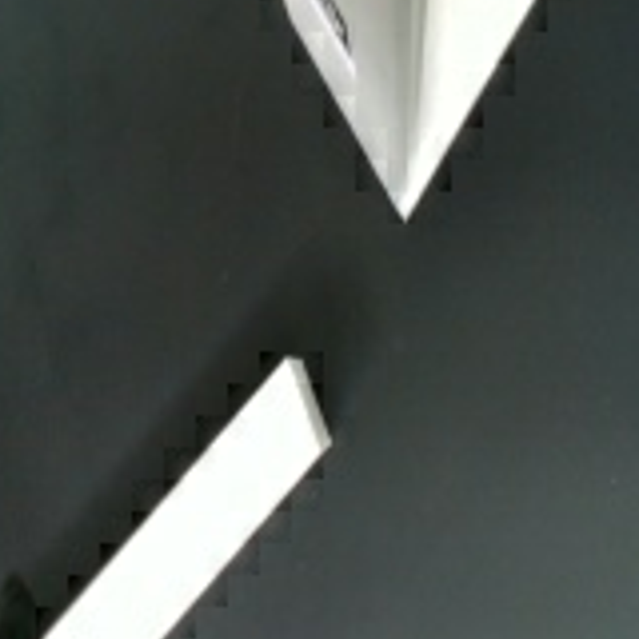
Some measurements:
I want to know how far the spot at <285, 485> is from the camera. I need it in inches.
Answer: 7.9 inches
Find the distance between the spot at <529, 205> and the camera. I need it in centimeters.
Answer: 22.3 centimeters
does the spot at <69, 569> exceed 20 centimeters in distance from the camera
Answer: yes
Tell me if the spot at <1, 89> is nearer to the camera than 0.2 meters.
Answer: no
